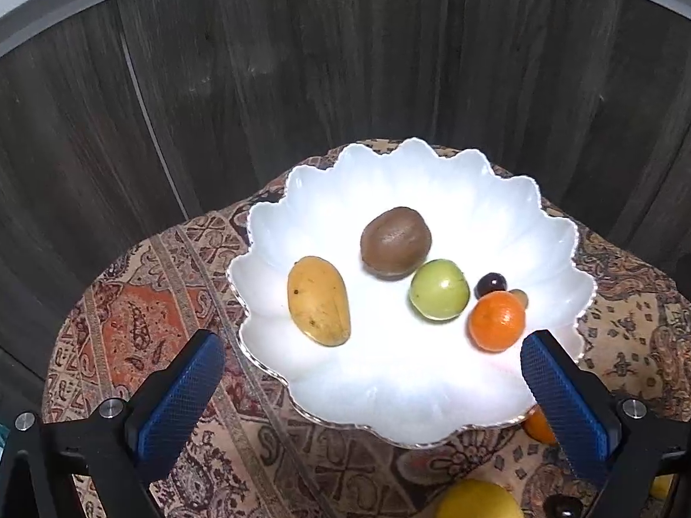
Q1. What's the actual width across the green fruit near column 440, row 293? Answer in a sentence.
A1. The estimated width of the green fruit near column 440, row 293 is 4.7 cm.

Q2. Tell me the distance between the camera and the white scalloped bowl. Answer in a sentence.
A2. The camera sees the white scalloped bowl at a depth of 26.0 cm.

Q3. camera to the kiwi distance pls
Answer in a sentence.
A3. The kiwi has a depth from the camera of 29.7 cm.

